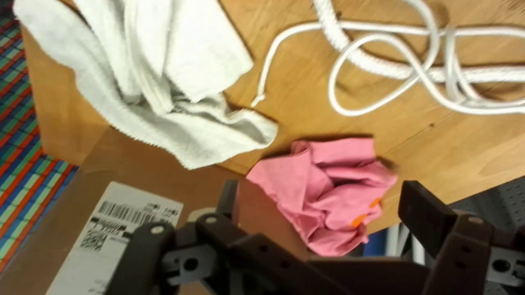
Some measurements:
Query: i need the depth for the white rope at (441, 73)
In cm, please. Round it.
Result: 28
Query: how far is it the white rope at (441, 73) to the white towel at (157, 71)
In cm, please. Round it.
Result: 28
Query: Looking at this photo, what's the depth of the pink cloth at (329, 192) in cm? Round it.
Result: 41
